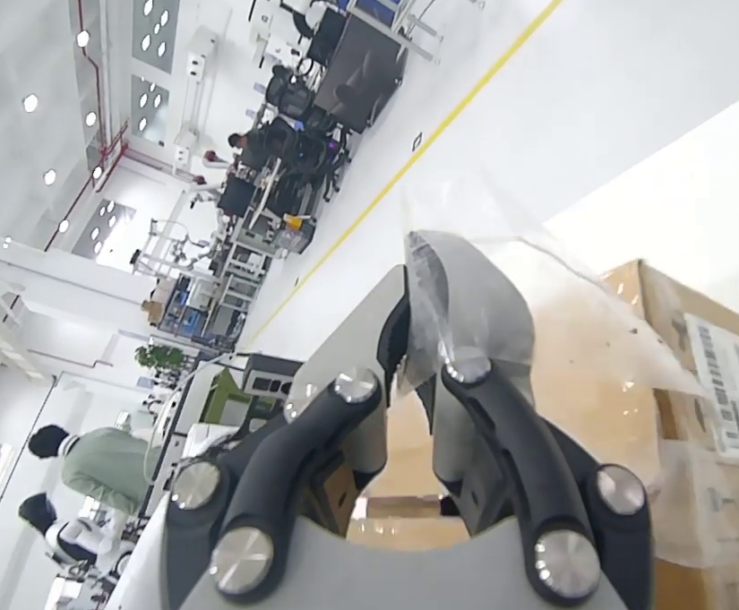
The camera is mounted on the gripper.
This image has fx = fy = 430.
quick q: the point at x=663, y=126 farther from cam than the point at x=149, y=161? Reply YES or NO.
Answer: NO
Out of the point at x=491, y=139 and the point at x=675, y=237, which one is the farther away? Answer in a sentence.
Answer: Ranking the point at x=491, y=139 and the point at x=675, y=237 by depth, the farther comes out as the point at x=491, y=139.
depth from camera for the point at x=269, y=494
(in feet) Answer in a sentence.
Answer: From the viewpoint of this photo, the point at x=269, y=494 is 0.2 feet away.
